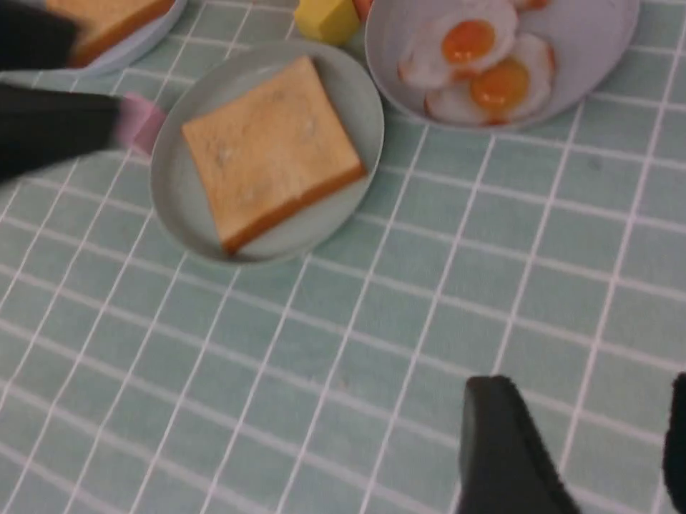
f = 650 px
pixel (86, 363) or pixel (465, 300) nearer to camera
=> Pixel (465, 300).
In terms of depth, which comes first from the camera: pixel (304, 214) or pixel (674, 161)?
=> Pixel (674, 161).
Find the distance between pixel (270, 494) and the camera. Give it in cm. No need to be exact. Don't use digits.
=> Forty centimetres.
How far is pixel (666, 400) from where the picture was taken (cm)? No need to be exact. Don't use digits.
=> Thirty-five centimetres.
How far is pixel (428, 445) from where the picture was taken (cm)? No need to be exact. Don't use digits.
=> Thirty-eight centimetres.
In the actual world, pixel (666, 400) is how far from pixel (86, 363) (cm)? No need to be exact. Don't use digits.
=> Thirty-nine centimetres.
